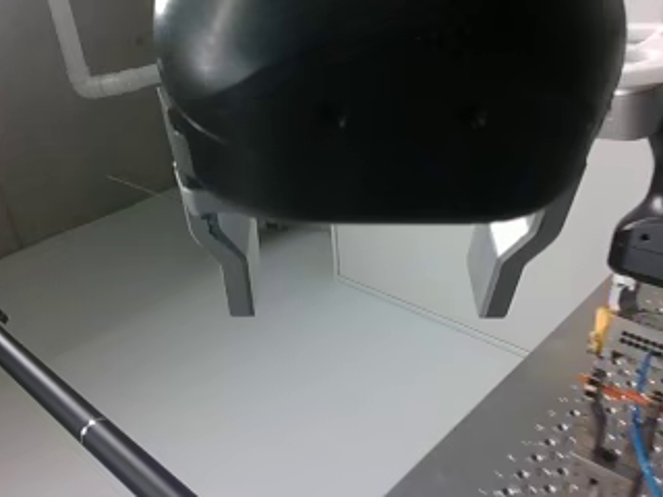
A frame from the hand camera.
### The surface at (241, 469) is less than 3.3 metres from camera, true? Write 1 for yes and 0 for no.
1

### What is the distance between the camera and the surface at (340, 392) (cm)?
156.0 centimetres.

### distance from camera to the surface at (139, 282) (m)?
Roughly 2.112 metres.

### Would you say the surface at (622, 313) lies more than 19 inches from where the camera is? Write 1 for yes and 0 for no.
0

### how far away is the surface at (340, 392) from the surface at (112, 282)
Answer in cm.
roughly 98.2 centimetres

